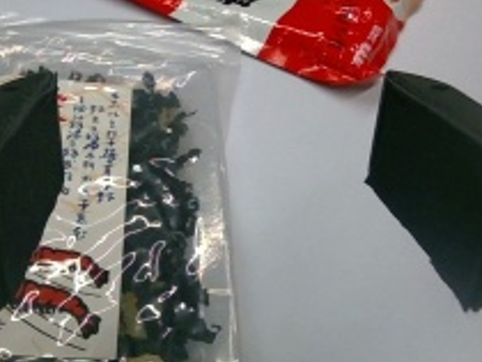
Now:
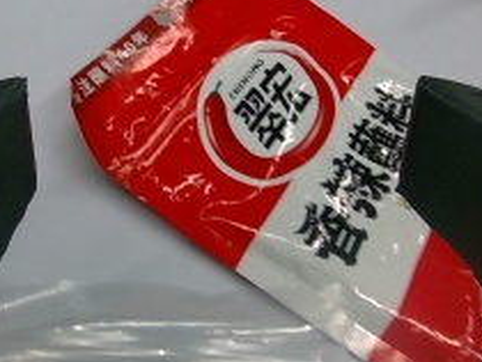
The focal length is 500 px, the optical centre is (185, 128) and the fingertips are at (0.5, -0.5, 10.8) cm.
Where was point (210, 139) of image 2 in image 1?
out of view
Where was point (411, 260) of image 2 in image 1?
[290, 3]
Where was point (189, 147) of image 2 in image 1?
out of view
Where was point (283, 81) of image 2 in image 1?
out of view
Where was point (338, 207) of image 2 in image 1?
out of view
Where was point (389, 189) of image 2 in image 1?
out of view
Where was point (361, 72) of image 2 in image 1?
out of view
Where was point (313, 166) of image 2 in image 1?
out of view
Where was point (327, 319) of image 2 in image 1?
[230, 37]
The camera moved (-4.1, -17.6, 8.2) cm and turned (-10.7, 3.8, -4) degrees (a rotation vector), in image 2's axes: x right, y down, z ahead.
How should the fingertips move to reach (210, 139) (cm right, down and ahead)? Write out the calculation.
Match in image 1: out of view, so can't triangulate
Depth by eye: about 22.0 cm
Right of the camera = (x - centre x) * depth / focal length = (210 - 185) * 22.0 / 500 = 1.1 cm
Down from the camera = (y - centre y) * depth / focal length = (139 - 128) * 22.0 / 500 = 0.5 cm
Offset = (right, down, depth) - fingertips = (1.1, 0.5, 22.0) - (0.5, -0.5, 10.8) = (0.6, 1.0, 11.2) cm
Between the fingers? no
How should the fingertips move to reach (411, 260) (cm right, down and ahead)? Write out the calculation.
Match in image 1: (290, 3)
Lens distortion: small
Corrected for the turn = (290, 3) rotated by (10.7, -3.8, 4) degrees = (274, -93)
Parallax in y = -93 - 260 = -353 px
Pixels from centre = -93 - 128 = -221 px
Depth = (focal length * move down - pixels from centre * move ahead) / parallax = (500 * (-17.6) - (-221) * 8.2) / (-353) = (-8800 - (-1812.2)) / (-353) = -6987.8 / (-353) = 19.8 cm
Right of the camera = (x - centre x) * depth / focal length = (411 - 185) * 19.8 / 500 = 8.9 cm
Down from the camera = (y - centre y) * depth / focal length = (260 - 128) * 19.8 / 500 = 5.2 cm
Offset = (right, down, depth) - fingertips = (8.9, 5.2, 19.8) - (0.5, -0.5, 10.8) = (8.4, 5.7, 9.0) cm
Between the fingers? no
